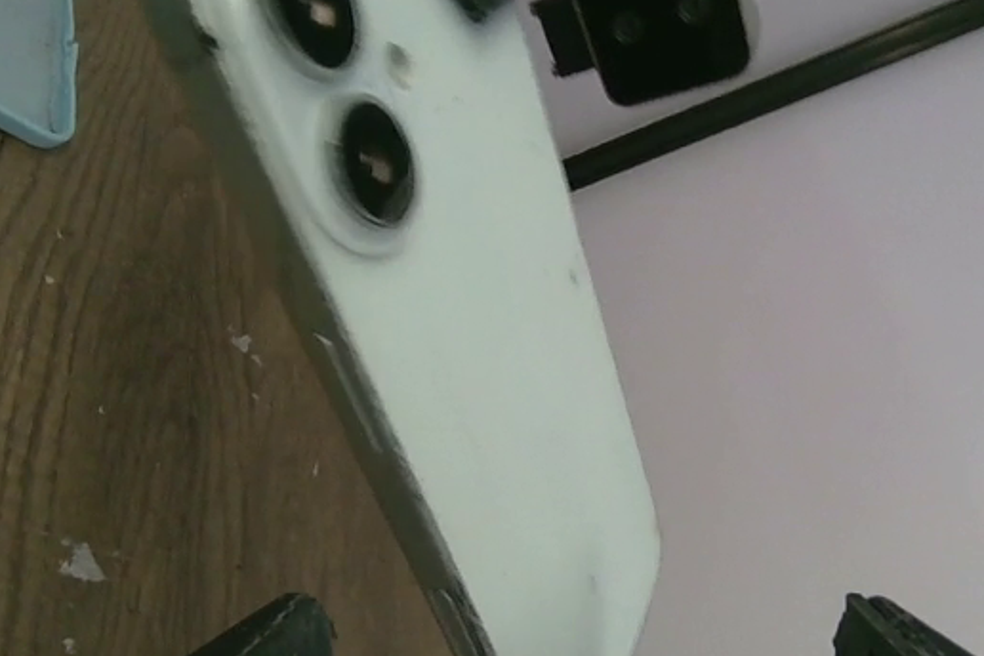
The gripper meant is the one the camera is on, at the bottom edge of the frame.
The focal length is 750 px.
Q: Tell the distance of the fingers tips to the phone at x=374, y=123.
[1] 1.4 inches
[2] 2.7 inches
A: 2
